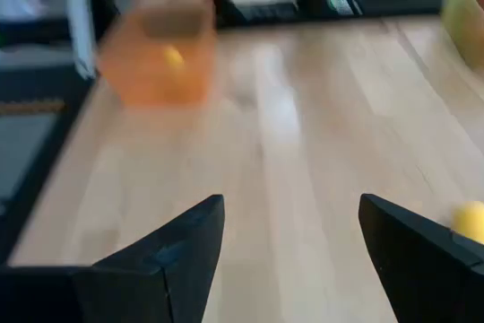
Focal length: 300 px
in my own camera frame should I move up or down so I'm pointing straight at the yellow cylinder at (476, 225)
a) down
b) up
a)
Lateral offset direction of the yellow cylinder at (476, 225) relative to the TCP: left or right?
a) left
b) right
b)
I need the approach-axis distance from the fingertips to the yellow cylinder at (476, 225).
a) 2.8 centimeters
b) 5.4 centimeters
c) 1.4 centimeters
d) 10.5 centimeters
d)
